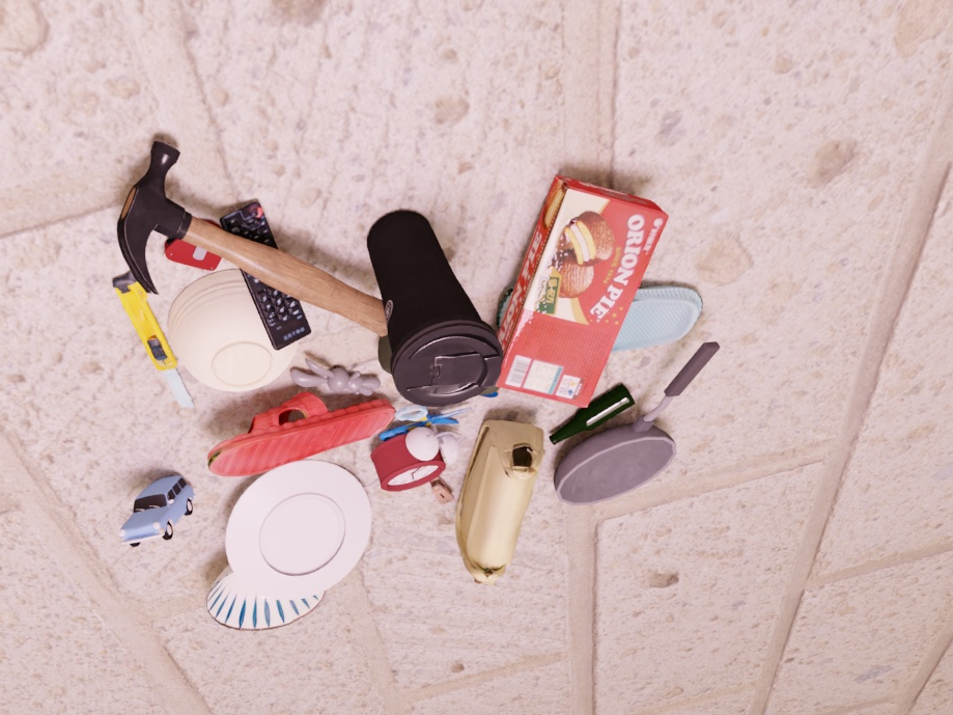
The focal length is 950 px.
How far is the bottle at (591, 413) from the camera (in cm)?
129.0
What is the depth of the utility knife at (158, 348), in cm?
107.1
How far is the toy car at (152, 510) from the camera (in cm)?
118.6
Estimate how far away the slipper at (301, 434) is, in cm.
116.8
